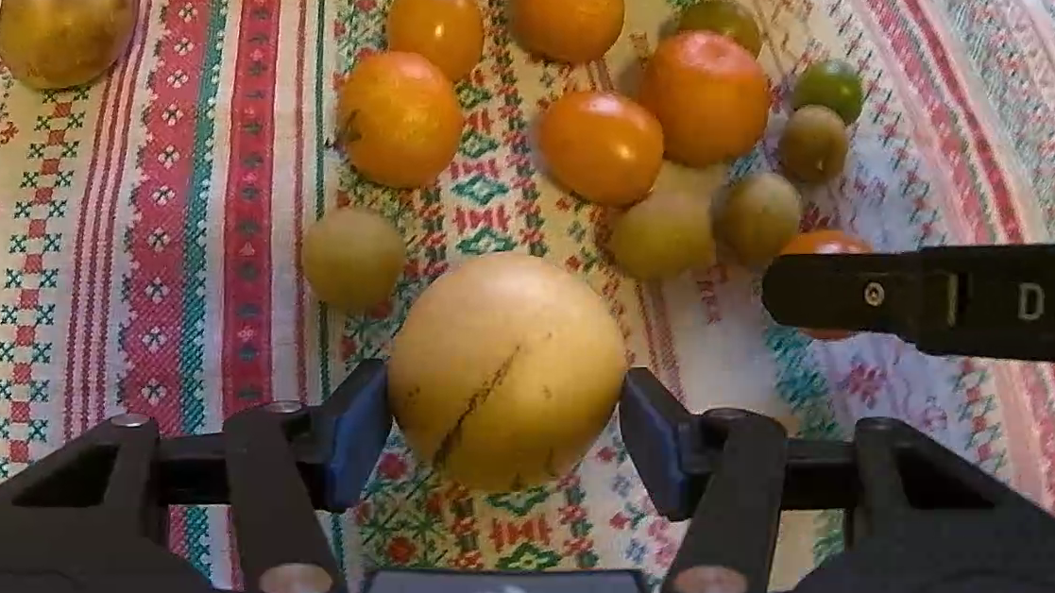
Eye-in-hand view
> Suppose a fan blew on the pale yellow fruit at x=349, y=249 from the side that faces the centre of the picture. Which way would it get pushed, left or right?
left
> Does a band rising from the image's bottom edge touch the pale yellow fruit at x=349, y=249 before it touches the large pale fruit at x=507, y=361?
no
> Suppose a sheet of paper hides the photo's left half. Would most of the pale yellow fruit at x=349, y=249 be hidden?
yes
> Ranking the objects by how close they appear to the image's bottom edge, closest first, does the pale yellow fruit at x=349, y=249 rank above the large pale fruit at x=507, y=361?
no
